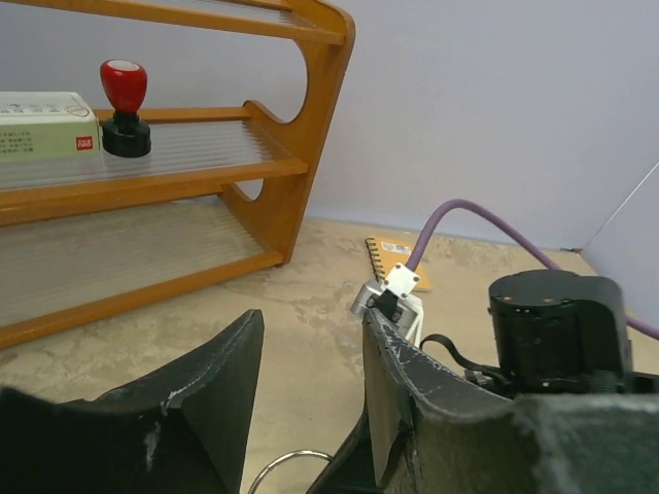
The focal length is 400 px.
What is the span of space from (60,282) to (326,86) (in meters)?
0.343

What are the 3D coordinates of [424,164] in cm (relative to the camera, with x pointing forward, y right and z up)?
(66.0, 14.8, 14.3)

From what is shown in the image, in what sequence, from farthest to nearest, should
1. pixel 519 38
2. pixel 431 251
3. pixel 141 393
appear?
1. pixel 431 251
2. pixel 519 38
3. pixel 141 393

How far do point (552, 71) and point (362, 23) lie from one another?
0.304 meters

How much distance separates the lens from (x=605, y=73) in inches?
24.05

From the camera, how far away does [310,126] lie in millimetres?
422

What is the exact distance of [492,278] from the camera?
664mm

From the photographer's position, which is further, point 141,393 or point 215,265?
point 215,265

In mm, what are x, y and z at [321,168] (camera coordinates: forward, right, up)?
(632, -20, 130)

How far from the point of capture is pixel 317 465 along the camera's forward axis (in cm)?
35.3

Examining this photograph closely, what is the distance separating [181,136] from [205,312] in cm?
19.3

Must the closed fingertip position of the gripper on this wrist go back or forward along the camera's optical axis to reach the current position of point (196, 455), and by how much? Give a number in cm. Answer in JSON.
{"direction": "back", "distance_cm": 7.7}

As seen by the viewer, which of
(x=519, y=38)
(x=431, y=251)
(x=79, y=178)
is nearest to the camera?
(x=79, y=178)

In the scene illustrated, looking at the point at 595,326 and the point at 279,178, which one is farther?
the point at 279,178

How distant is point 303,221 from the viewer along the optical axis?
24.87 inches

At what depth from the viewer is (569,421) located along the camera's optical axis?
3.3cm

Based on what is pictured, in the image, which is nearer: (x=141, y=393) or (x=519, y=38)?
(x=141, y=393)

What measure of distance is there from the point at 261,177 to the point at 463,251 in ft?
1.409

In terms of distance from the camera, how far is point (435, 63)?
0.558 meters

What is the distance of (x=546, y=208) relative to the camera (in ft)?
2.530

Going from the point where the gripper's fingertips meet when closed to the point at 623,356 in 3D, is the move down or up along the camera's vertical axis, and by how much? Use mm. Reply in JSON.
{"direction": "down", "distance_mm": 33}

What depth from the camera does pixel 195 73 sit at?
497mm

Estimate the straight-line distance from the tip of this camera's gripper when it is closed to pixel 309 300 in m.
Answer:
0.361

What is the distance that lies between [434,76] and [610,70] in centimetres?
28.6

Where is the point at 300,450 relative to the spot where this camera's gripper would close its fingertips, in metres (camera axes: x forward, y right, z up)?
(0.211, -0.023, -0.155)

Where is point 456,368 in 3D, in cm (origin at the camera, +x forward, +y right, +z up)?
(48.7, 14.9, -14.4)

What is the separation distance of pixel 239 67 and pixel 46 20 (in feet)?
0.686
